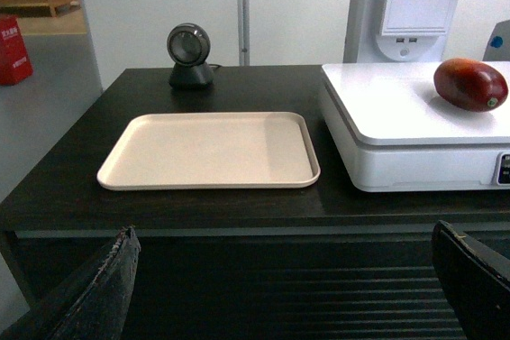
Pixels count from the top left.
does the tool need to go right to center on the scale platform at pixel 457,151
Yes
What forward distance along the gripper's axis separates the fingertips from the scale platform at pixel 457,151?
279 millimetres in the pointing direction.
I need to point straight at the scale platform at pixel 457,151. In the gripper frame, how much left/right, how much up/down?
The gripper should go 224 millimetres right and 135 millimetres down.
